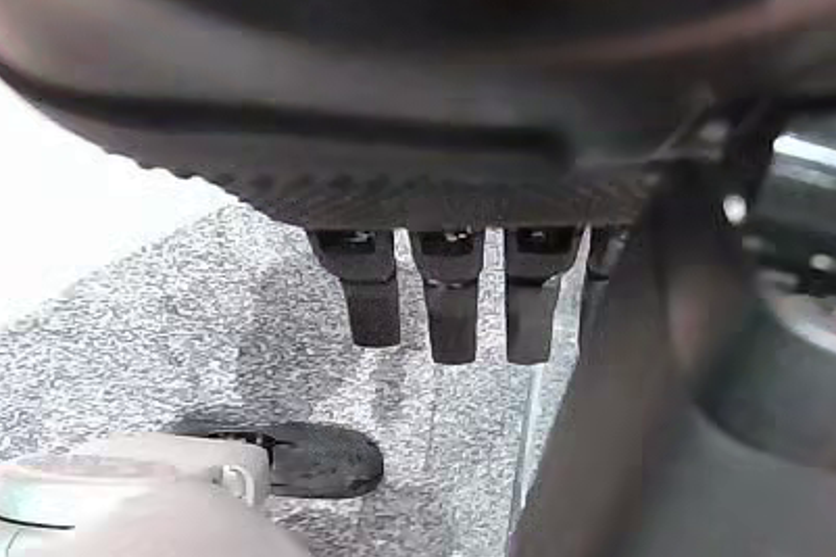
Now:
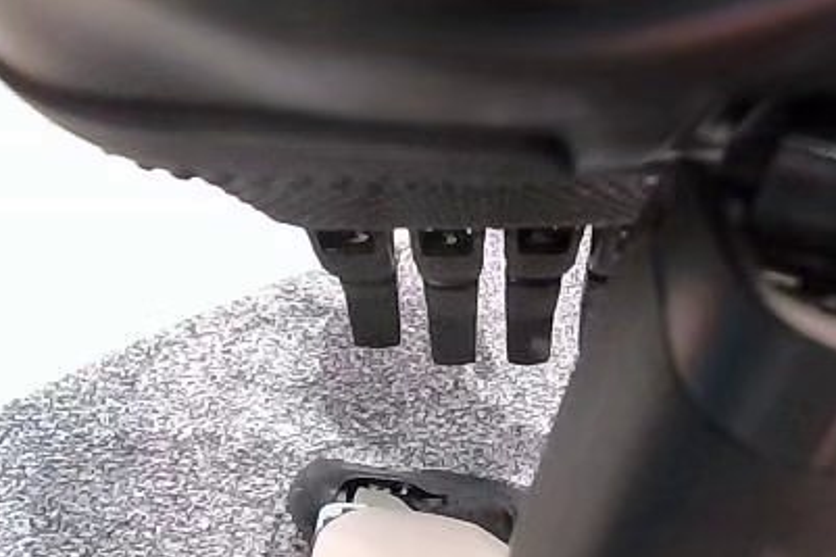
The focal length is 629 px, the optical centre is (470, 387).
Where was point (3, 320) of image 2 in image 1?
out of view
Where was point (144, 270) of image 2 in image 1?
out of view
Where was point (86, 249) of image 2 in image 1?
out of view
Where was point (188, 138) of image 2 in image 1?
on the gripper
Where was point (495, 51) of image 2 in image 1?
on the gripper
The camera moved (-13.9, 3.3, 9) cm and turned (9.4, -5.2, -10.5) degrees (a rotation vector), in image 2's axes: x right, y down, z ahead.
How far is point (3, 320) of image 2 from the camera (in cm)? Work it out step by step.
In image 1: out of view, so can't triangulate
Depth by eye ≈ 43.7 cm
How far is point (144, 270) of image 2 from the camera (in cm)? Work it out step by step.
In image 1: out of view, so can't triangulate
Depth by eye ≈ 45.8 cm
